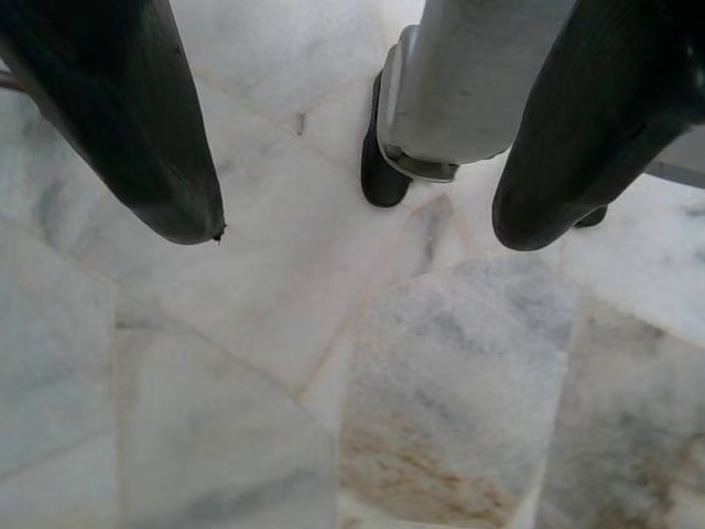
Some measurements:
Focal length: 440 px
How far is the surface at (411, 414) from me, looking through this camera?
The surface at (411, 414) has a depth from the camera of 65.1 centimeters.

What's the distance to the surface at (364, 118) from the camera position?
The distance from the camera to the surface at (364, 118) is 62.8 centimeters.

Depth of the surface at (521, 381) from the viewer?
Looking through the camera, the surface at (521, 381) is about 65.1 centimeters away.

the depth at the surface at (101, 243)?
Along the camera's viewing axis, the surface at (101, 243) is 63.6 centimeters out.

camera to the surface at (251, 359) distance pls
Measured from the camera, the surface at (251, 359) is 64.4 centimeters away.

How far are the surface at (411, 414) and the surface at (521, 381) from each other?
A string stretched from the surface at (411, 414) to the surface at (521, 381) would measure 17.1 centimeters.

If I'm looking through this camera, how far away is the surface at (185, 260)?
The surface at (185, 260) sits 63.8 centimeters from the camera.

